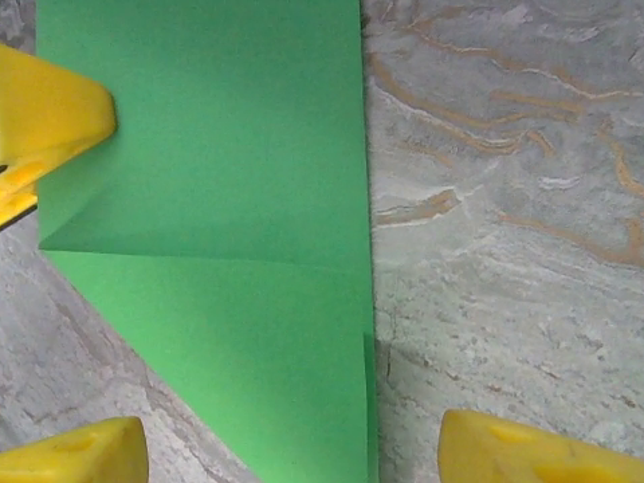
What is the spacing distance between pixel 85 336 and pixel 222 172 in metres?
0.12

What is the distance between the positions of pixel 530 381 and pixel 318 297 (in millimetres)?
59

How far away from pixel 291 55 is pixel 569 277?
98mm

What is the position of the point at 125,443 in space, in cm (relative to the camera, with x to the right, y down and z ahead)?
(-3.1, 3.2, 8.2)

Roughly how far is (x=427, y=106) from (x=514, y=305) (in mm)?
59

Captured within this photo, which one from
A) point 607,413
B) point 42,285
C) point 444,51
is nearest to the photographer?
point 607,413

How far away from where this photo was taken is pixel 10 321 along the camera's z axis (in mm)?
265

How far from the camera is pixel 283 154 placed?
15.7 centimetres

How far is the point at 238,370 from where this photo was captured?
0.15 meters

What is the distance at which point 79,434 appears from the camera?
80mm

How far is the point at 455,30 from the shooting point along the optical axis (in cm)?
14.6

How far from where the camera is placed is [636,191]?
4.82 inches

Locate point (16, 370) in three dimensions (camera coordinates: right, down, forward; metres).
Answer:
(-0.158, 0.067, 0.259)

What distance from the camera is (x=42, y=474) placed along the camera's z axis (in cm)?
6.8

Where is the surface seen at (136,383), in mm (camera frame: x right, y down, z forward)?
(-76, 58, 209)

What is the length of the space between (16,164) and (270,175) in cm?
6.9

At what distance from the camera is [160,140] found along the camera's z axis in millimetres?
157

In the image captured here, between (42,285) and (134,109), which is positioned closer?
(134,109)

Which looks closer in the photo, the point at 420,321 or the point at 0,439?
the point at 420,321

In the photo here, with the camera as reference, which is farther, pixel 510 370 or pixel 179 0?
pixel 179 0

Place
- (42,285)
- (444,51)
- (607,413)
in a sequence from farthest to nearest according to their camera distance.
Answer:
1. (42,285)
2. (444,51)
3. (607,413)

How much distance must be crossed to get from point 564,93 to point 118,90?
0.413 feet

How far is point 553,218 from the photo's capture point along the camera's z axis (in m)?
0.13
